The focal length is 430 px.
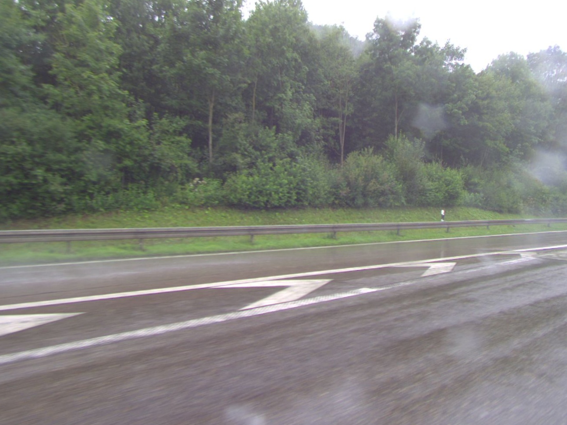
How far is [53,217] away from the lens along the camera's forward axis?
1648 centimetres

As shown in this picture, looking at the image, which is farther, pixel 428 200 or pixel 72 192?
pixel 428 200

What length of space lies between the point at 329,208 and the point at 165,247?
473 inches

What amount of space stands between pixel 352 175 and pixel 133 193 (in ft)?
39.0

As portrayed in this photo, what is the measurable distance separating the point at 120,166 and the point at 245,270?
10.7 metres

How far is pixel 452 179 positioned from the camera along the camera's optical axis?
3034 cm

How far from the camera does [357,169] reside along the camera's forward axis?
81.8 feet

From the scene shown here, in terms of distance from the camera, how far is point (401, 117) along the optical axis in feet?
131

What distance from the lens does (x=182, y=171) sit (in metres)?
20.5

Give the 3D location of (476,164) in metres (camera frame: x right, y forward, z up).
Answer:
(18.89, 42.64, 4.48)

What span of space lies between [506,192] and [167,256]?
32530 mm

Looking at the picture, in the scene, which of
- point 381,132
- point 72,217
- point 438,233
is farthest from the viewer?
point 381,132

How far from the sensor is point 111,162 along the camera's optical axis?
18132mm

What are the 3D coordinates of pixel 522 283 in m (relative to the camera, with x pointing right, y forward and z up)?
(4.56, 8.38, -1.31)

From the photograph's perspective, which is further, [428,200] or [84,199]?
[428,200]

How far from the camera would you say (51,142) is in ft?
52.1

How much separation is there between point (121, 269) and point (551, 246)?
50.0ft

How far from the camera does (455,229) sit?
23052 millimetres

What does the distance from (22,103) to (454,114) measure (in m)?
33.7

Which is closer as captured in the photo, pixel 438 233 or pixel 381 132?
pixel 438 233

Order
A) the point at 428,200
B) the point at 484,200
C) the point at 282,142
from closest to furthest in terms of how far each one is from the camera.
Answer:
the point at 282,142, the point at 428,200, the point at 484,200

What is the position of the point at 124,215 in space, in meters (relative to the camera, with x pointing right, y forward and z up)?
(-6.49, 17.60, -0.11)

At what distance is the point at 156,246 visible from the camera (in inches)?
546
